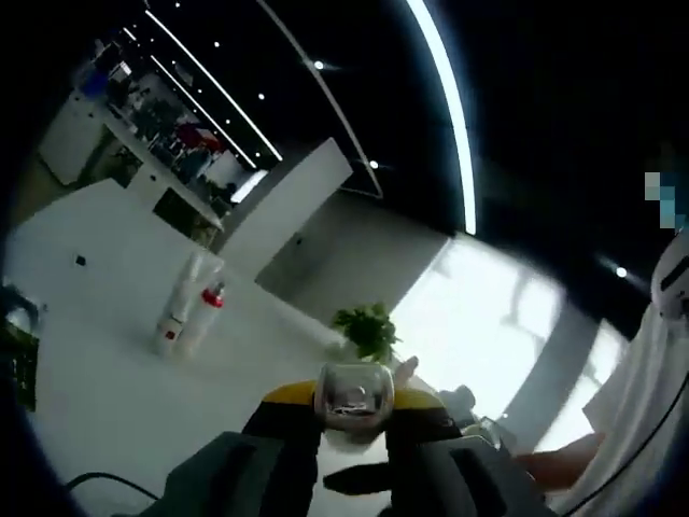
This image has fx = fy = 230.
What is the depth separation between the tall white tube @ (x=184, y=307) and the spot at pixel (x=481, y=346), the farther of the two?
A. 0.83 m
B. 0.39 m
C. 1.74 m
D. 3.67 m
C
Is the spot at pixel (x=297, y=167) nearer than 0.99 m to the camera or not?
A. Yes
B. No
B
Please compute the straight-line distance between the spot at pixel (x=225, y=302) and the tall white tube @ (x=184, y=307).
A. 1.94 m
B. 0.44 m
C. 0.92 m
B
